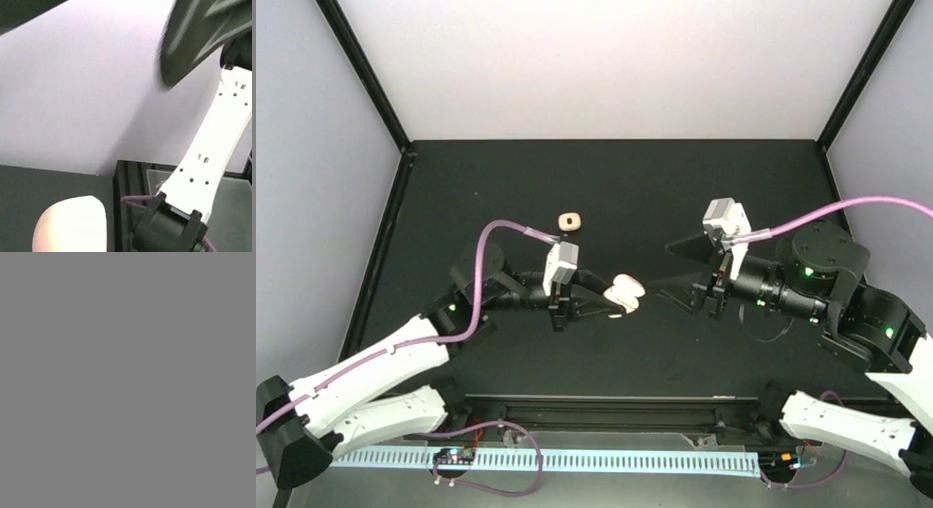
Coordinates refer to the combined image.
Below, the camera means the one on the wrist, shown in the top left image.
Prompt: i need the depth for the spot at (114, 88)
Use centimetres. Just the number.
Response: 69.8

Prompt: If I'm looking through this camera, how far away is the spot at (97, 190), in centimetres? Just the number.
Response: 68.3

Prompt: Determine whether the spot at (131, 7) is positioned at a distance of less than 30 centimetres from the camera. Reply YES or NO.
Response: NO.

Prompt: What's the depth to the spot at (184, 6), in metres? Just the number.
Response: 0.092

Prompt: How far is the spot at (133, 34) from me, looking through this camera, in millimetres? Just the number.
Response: 649

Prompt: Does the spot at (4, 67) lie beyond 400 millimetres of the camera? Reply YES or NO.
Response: YES.

